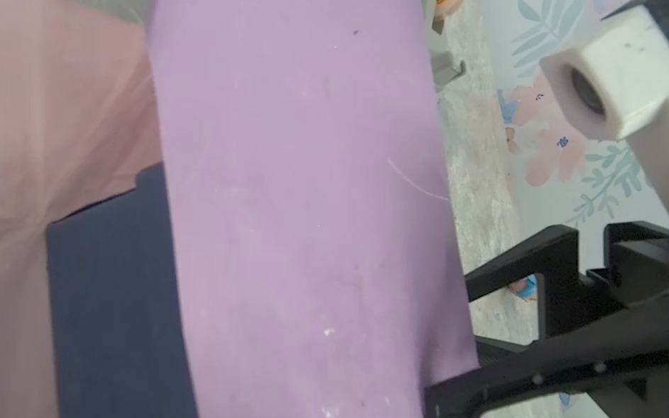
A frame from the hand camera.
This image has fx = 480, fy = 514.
Along the viewing direction, how far away is the surface at (50, 383)? Use mm. around 122mm
Along the viewing direction, how far away is the surface at (258, 52)? Use mm. around 108mm
Along the viewing direction, how far away is the surface at (1, 257)? Use mm. around 116mm
Along the viewing direction, how far away is the surface at (520, 129)? Use mm. around 745mm
Along the viewing direction, how far away is the surface at (274, 231)? Use mm. around 100mm
Along the viewing direction, how far away is the surface at (334, 212)? Use mm. around 121mm
